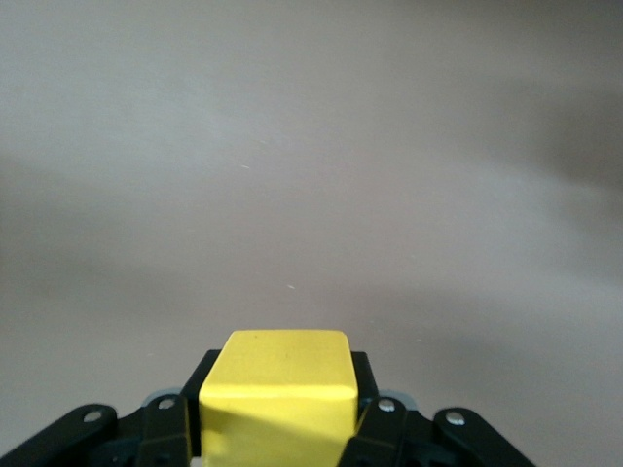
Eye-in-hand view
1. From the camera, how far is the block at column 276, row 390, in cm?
11.9 centimetres
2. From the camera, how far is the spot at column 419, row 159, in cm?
41.3 centimetres
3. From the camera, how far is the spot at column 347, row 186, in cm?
41.9 centimetres
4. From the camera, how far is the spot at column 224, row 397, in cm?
12.0 centimetres
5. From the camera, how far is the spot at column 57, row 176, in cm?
43.1 centimetres
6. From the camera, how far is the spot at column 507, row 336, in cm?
42.8 centimetres
